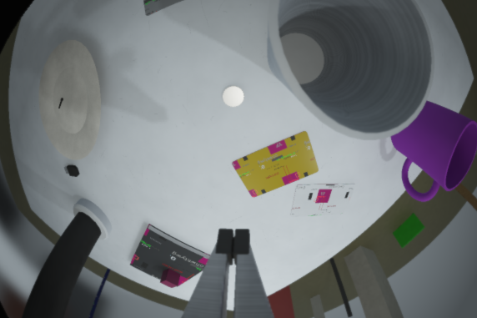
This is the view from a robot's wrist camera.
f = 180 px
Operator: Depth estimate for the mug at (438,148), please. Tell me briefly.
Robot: Approximately 100 millimeters.
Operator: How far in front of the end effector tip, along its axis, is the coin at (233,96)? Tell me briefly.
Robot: Around 96 millimeters to go.
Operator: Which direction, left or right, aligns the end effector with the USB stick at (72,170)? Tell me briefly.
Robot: That's left.
